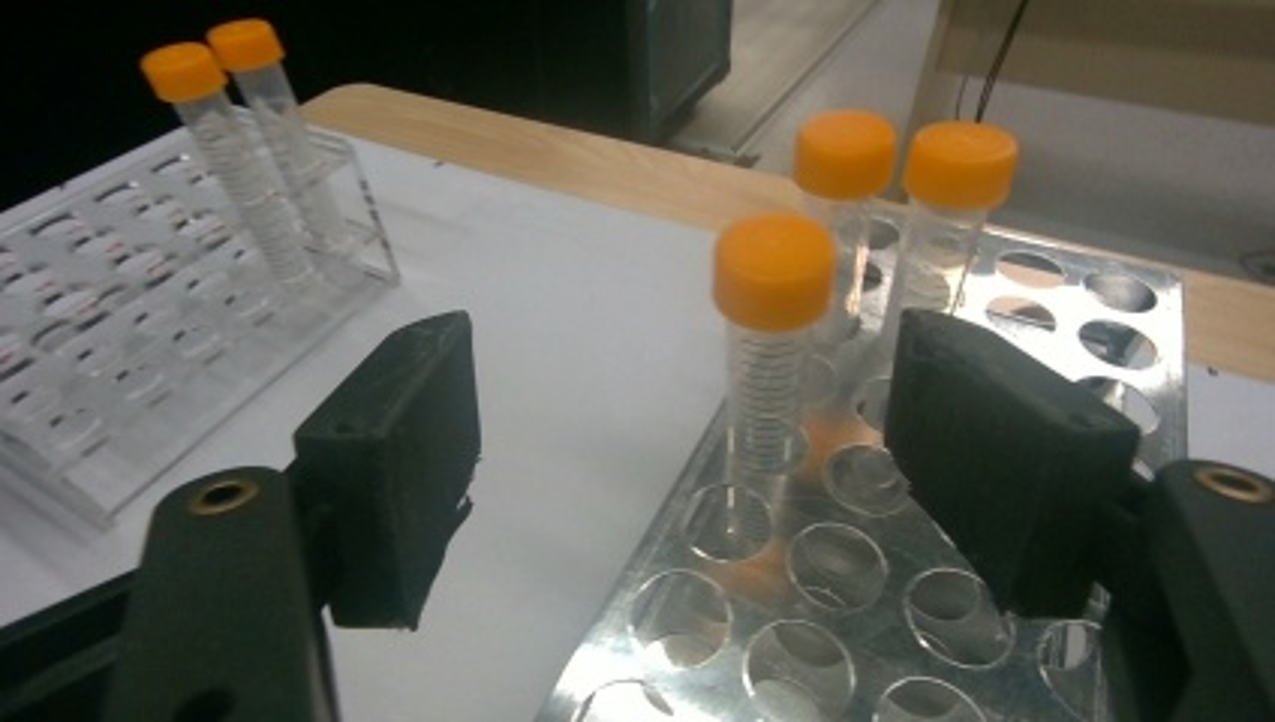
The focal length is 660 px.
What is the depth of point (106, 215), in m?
0.244
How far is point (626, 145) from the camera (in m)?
0.448
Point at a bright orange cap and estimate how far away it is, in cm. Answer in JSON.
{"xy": [777, 251], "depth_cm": 11.0}
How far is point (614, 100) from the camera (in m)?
1.449
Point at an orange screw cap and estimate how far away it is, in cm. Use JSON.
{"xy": [245, 43], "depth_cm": 22.6}
